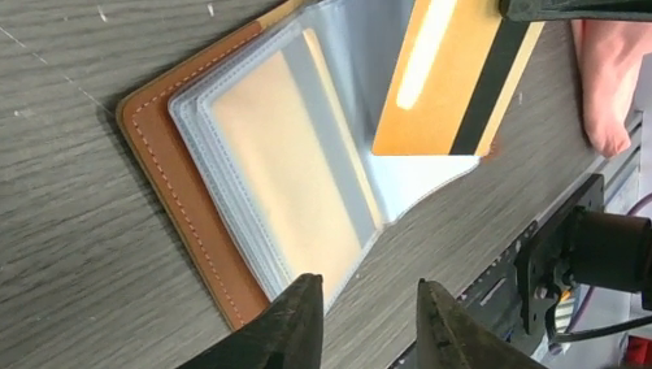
**Question:** At what distance from the camera does the gold credit card seen at (x=447, y=50) appear?
a: 0.13 meters b: 0.19 meters
**Answer:** b

**Question:** closest to cam between the surface at (x=481, y=131) and the surface at (x=434, y=242)?
a: the surface at (x=481, y=131) b: the surface at (x=434, y=242)
**Answer:** a

**Question:** how much further back is the surface at (x=482, y=43) compared to the surface at (x=237, y=140)
a: 0.18 meters b: 0.10 meters c: 0.03 meters d: 0.05 meters
**Answer:** c

**Question:** Who's farther from the camera here, the surface at (x=318, y=194) or the surface at (x=274, y=347)?
a: the surface at (x=318, y=194) b: the surface at (x=274, y=347)
**Answer:** a

